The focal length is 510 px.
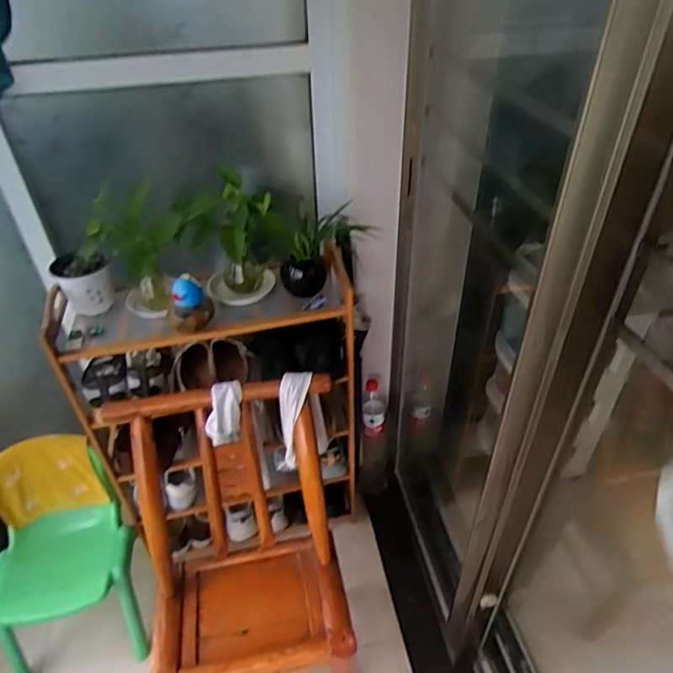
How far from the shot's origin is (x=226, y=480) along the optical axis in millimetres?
1090

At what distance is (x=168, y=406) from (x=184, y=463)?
1.047 ft

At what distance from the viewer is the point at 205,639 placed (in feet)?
3.420

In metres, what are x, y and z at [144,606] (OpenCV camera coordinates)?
(-0.492, 0.692, 1.314)

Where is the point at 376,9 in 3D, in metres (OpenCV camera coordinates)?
(0.069, -0.567, 0.890)

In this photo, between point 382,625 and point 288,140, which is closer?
point 288,140

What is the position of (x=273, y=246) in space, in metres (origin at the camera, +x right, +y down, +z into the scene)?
(-0.130, -0.186, 1.065)

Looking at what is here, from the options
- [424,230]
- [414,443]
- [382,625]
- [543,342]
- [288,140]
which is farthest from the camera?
[414,443]

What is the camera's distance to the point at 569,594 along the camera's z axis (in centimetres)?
130.4

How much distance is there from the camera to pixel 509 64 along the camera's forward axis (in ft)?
3.683

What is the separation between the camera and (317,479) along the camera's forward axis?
1.071 metres

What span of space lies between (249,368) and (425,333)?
45.2cm

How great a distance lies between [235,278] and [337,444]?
56.7 centimetres

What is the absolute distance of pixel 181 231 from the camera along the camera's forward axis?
997 mm

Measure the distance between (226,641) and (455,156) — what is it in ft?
3.512

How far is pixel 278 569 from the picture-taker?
111.5cm

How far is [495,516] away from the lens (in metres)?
0.823

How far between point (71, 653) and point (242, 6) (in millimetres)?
1565

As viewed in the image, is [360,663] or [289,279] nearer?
[289,279]

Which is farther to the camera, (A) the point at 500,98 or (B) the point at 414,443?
(B) the point at 414,443

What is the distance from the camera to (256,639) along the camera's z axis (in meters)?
1.018

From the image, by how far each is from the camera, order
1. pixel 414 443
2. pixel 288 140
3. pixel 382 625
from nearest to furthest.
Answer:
pixel 288 140
pixel 382 625
pixel 414 443

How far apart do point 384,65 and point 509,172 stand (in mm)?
466
